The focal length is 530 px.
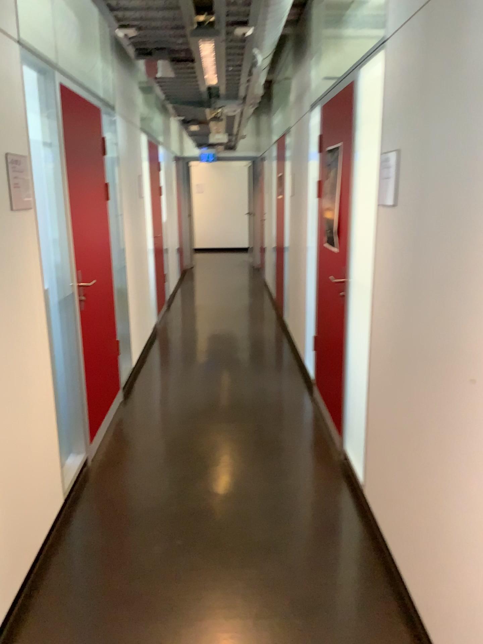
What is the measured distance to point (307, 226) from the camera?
4.28 m

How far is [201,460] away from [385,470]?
1.28 meters

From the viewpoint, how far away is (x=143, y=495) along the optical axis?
9.23 ft

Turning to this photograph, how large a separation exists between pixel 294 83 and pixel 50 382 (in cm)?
337

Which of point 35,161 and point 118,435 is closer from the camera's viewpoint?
point 35,161

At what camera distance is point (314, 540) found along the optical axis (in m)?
2.44

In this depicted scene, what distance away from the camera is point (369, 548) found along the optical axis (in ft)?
7.79

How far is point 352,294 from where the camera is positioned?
2.71 m

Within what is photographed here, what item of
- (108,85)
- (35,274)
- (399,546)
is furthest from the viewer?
(108,85)

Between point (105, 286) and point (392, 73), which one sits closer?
point (392, 73)

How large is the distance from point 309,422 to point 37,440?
1.98m

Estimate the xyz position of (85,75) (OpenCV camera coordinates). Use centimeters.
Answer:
(-106, -164, 365)

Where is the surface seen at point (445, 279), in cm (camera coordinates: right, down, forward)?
(61, -11, 159)

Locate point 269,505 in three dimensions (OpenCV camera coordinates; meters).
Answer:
(0.15, 0.98, 2.73)

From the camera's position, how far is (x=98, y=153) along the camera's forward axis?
3584mm

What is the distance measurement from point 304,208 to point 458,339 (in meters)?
3.02

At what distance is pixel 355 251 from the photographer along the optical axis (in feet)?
8.55

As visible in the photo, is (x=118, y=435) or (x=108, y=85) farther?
(x=108, y=85)

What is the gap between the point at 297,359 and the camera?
16.1 ft

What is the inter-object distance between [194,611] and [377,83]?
7.36ft

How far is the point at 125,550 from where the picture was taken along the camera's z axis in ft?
7.81

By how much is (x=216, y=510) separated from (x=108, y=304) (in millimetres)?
1771

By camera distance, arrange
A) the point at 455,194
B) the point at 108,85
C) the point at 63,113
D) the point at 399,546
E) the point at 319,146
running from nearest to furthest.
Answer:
the point at 455,194
the point at 399,546
the point at 63,113
the point at 319,146
the point at 108,85
